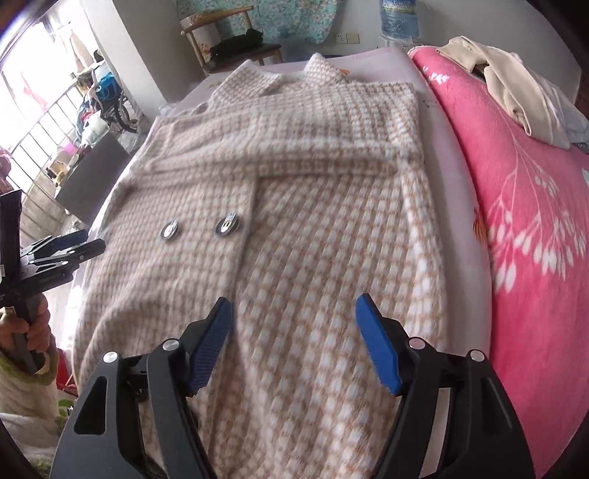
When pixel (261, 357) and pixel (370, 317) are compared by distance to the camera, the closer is pixel (370, 317).
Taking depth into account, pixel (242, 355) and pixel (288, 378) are 3.6 centimeters apart.
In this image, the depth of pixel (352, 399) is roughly 11.4 centimeters.
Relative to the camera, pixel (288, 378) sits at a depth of 12.6 centimeters.
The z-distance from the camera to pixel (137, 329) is 17.1 centimeters.
